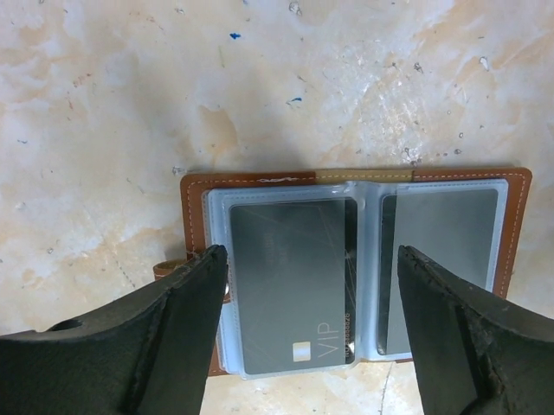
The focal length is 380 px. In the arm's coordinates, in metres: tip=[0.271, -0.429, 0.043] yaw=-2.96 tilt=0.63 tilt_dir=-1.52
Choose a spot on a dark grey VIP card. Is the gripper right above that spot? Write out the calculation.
Dark grey VIP card: pixel (293, 237)
Spot straight below the gripper: (308, 244)
Gap right in the image ~ -0.006 m
Gap up in the image ~ 0.004 m
Image right, in the arm's axes = (cos(yaw), sin(yaw)) = (cos(-2.96), sin(-2.96)) = (-0.984, -0.181)
Image up, in the arm's axes = (-sin(yaw), cos(yaw)) = (0.181, -0.984)
Move = gap right * image right + gap up * image up = -0.006 * (-0.984, -0.181) + 0.004 * (0.181, -0.984) = (0.007, -0.003) m
New position = tip + move = (0.271, -0.429) + (0.007, -0.003) = (0.278, -0.432) m
Length of the move = sqrt(0.007**2 + (-0.003)**2) = 0.008 m
Lined up (within 0.02 m)? 0.008 < 0.02, so yes
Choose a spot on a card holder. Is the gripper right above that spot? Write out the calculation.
Card holder: pixel (322, 185)
Spot straight below the gripper: (308, 244)
Gap right in the image ~ 0.007 m
Gap up in the image ~ 0.025 m
Image right, in the arm's axes = (cos(yaw), sin(yaw)) = (cos(-2.96), sin(-2.96)) = (-0.984, -0.181)
Image up, in the arm's axes = (-sin(yaw), cos(yaw)) = (0.181, -0.984)
Move = gap right * image right + gap up * image up = 0.007 * (-0.984, -0.181) + 0.025 * (0.181, -0.984) = (-0.002, -0.026) m
New position = tip + move = (0.271, -0.429) + (-0.002, -0.026) = (0.269, -0.455) m
Length of the move = sqrt((-0.002)**2 + (-0.026)**2) = 0.026 m
Lined up (within 0.02 m)? 0.026 >= 0.02, so no
